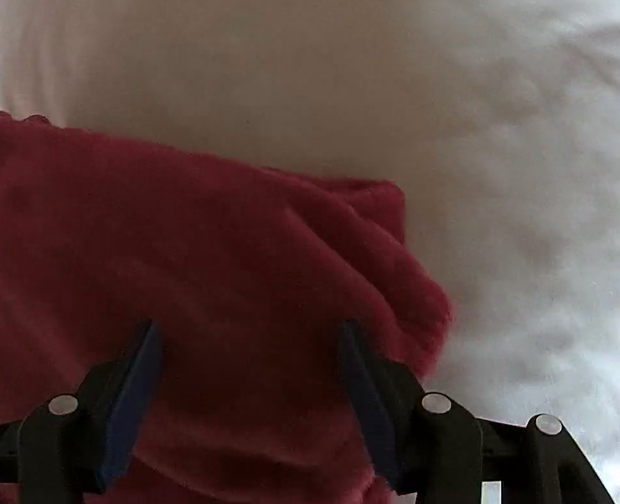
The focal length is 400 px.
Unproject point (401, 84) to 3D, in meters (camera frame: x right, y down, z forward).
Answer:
(0.060, -0.103, 0.231)

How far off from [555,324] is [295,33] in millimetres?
245

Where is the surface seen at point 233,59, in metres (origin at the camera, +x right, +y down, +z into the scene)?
(-0.049, -0.132, 0.249)

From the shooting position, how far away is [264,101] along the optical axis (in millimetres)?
243

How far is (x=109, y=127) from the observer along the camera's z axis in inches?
10.15

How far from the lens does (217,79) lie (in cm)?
24.9

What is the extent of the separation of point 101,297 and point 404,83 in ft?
0.70

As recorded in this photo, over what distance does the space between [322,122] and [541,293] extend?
165mm

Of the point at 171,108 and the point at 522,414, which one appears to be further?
the point at 171,108

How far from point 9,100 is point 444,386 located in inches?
16.94

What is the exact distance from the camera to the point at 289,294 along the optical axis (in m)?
0.17

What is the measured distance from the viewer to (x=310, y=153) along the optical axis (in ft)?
0.77

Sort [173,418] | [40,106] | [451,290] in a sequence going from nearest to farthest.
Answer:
[173,418] → [451,290] → [40,106]

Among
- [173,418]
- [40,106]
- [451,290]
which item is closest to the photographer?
[173,418]

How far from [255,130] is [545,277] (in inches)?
7.77

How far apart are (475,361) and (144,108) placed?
0.885ft

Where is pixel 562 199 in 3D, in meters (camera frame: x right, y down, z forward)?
(0.153, -0.028, 0.203)

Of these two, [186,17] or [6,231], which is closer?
[6,231]

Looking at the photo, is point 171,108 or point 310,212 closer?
point 310,212

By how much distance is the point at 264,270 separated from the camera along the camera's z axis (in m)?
0.17

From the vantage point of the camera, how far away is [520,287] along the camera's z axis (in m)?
0.20

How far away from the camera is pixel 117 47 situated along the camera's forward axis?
0.27 meters

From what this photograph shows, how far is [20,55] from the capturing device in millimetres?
289
